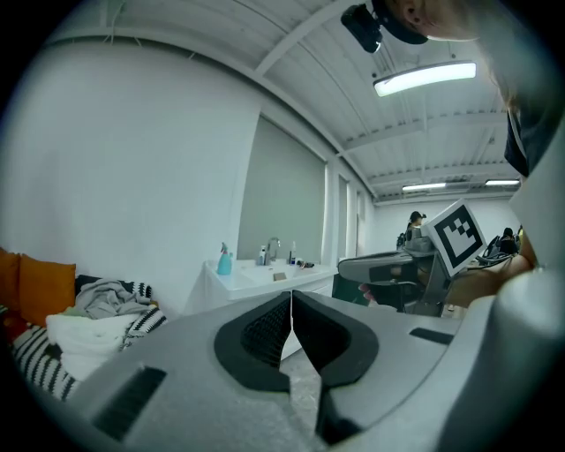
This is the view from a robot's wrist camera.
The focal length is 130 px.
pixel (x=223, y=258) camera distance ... 2.6 ft.
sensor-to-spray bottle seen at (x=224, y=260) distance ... 2.6 ft.
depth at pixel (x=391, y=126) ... 5.1 ft.
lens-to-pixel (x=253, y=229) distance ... 4.5 ft.
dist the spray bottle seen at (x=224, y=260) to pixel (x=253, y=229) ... 1.9 ft.
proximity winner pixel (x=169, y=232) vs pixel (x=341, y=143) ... Pixel (x=169, y=232).
